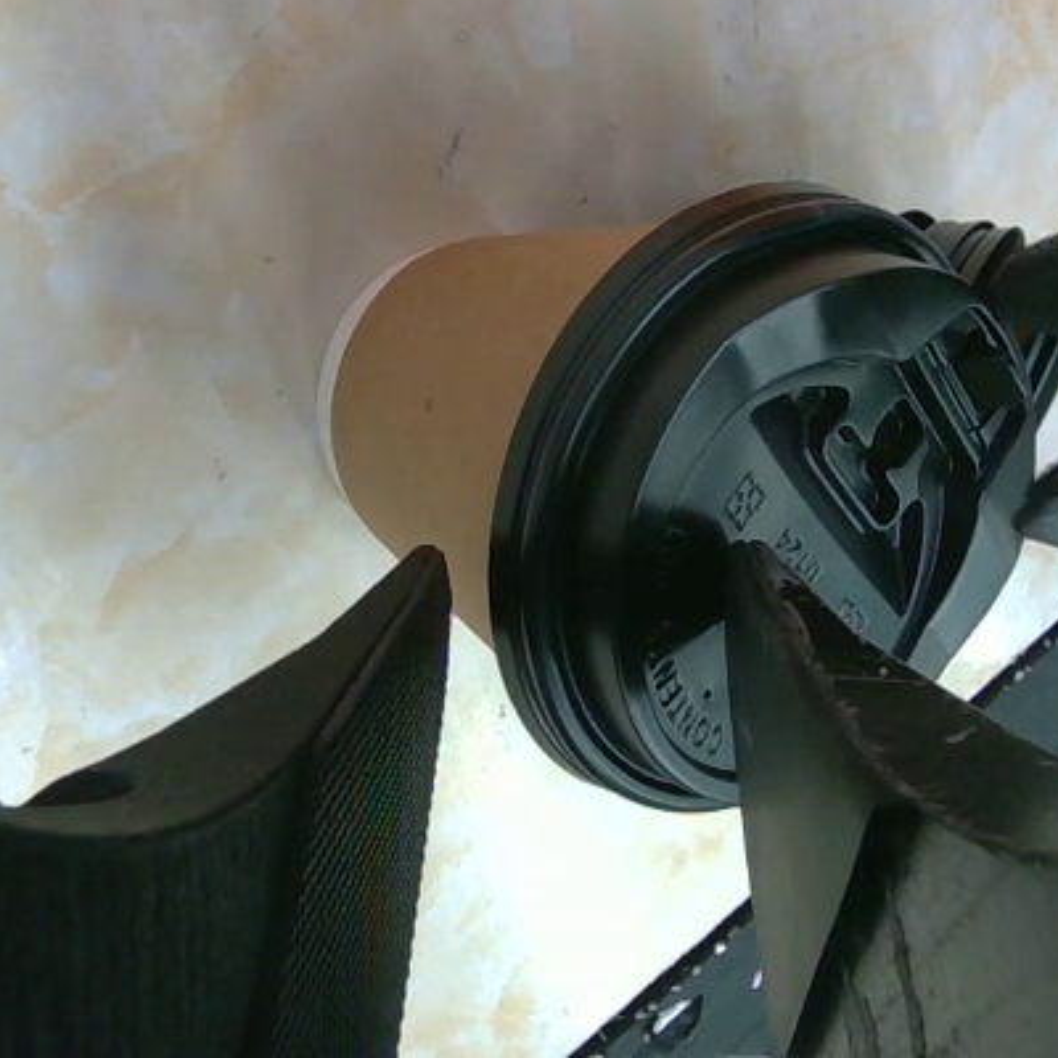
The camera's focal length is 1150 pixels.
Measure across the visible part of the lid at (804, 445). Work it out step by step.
Actual span ≈ 8.0 cm
Edges: (497, 641), (997, 323)
Span in pixels = sqrt((997 - 497)^2 + (641 - 323)^2) = 593 px
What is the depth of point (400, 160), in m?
0.216
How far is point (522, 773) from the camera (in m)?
0.267
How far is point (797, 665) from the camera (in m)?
0.101
